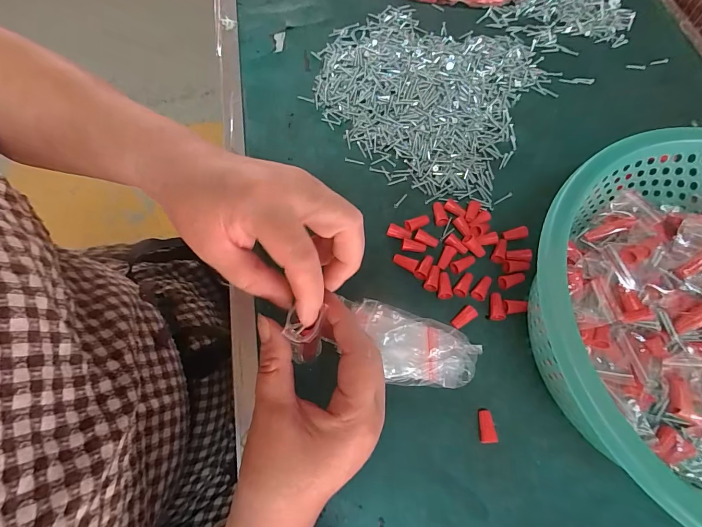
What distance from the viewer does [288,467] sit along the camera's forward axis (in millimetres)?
192

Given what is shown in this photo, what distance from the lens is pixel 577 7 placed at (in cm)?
48.6

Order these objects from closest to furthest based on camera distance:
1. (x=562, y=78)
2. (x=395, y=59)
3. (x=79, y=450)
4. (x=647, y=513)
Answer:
(x=79, y=450)
(x=647, y=513)
(x=395, y=59)
(x=562, y=78)

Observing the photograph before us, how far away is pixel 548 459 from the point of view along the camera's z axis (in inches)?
11.12

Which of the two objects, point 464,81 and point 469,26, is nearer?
point 464,81

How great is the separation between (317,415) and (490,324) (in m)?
0.19

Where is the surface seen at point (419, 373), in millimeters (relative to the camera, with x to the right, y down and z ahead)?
(54, 87, 290)

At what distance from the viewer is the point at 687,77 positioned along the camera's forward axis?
458mm

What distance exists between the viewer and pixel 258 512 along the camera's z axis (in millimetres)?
193

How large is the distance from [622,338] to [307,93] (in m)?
0.39

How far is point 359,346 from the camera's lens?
0.21m

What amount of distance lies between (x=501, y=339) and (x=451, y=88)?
260mm

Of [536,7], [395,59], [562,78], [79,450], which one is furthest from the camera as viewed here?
[536,7]

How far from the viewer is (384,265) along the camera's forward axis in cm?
33.9

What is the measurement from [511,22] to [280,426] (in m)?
0.55

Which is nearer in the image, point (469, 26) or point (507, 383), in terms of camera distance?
point (507, 383)

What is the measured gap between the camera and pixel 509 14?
48.7cm

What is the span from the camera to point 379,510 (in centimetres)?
26.7

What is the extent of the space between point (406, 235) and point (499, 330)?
0.386 feet

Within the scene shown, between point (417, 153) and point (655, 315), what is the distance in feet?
0.81

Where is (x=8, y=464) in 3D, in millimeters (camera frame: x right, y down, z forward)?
(-141, 83, 152)

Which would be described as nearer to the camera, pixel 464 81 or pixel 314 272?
pixel 314 272

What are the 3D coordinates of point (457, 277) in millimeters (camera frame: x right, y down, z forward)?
(96, 12, 332)
